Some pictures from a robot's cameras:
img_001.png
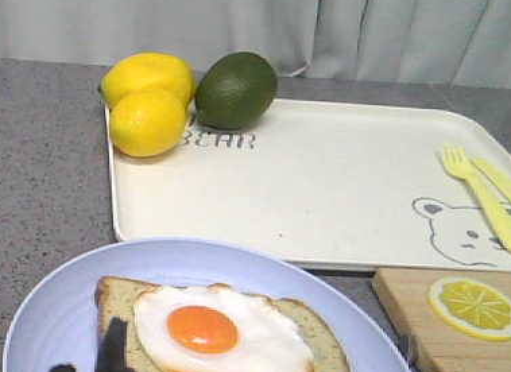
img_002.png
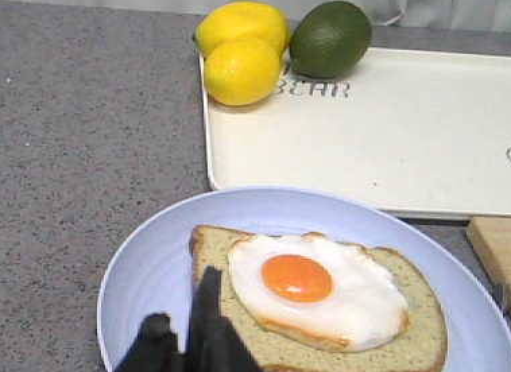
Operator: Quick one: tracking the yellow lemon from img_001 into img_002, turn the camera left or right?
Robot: right
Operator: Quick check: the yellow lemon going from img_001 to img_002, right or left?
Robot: right
